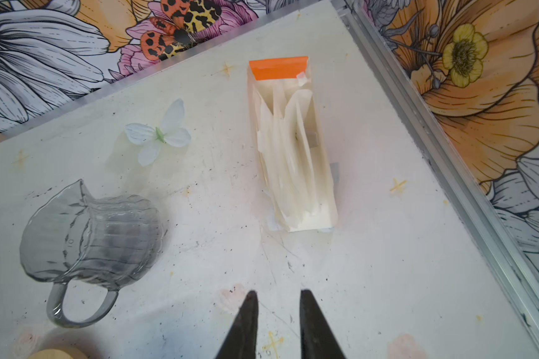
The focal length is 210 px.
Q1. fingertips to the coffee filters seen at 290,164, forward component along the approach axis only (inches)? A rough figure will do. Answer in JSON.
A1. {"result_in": 4}

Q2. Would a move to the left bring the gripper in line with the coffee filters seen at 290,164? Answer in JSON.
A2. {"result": false}

